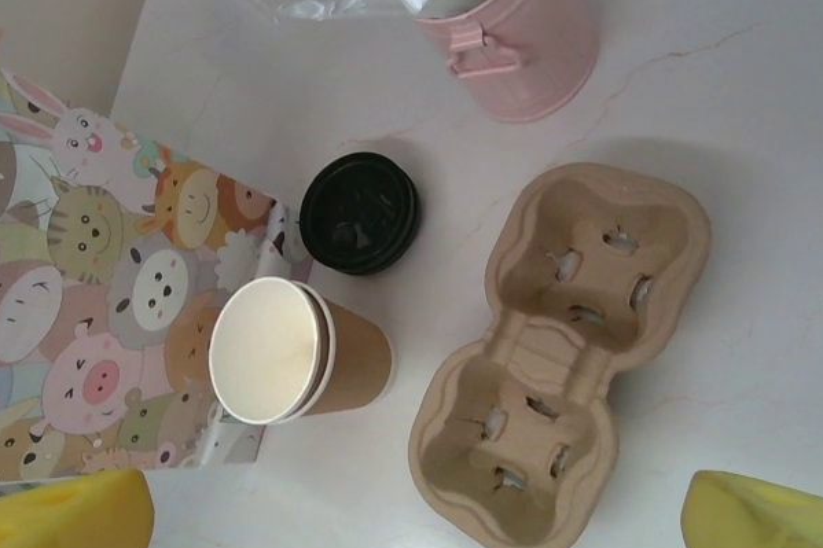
Input: To get the pink bucket at pixel (514, 37) over to the printed bag at pixel (69, 293), would it have to go right or left in the image?
Output: left
Input: Does pushing the gripper 0.15 m ahead make its fingertips overshoot the pink bucket at pixel (514, 37)? (yes/no)
Output: no
Input: Is the printed bag at pixel (69, 293) down or up from the pink bucket at pixel (514, 37) as it appears in the image?
Output: down
